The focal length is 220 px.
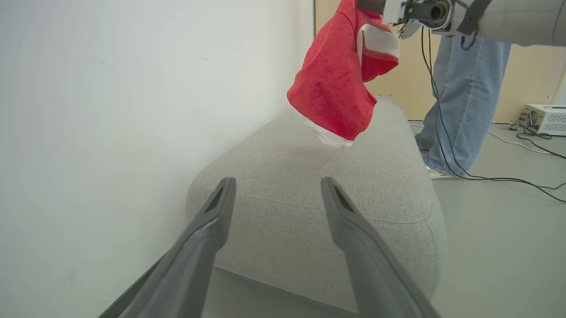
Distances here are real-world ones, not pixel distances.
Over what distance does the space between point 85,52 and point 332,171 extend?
0.587 m

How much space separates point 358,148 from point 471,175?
2.956ft

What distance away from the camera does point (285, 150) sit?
21.49 inches

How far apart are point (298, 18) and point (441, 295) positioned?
5.094 ft

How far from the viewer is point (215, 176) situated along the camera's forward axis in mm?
501

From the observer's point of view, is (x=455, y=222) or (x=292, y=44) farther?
(x=292, y=44)

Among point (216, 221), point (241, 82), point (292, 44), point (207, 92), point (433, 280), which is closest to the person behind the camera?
point (216, 221)

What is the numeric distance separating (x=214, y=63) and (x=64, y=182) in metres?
0.572

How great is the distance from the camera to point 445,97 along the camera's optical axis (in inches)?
33.61

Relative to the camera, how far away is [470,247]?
2.182 ft

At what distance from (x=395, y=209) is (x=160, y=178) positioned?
632 millimetres

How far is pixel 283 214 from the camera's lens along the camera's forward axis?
410mm

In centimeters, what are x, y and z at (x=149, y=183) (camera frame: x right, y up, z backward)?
(-38.8, -4.5, -61.2)

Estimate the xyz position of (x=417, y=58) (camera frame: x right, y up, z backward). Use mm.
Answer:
(1056, 868, -1640)

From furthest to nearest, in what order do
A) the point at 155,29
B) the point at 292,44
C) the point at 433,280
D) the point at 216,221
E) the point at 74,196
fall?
the point at 292,44
the point at 155,29
the point at 74,196
the point at 433,280
the point at 216,221

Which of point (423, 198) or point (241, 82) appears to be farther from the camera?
point (241, 82)

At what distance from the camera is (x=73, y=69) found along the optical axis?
1.378 ft

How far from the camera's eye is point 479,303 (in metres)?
0.513

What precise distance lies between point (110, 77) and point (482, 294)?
1086 millimetres

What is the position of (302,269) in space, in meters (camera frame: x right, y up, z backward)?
(0.038, -0.202, -0.422)

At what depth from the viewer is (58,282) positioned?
1.435ft

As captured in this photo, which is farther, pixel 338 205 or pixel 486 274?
pixel 486 274

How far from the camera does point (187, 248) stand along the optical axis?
0.068m
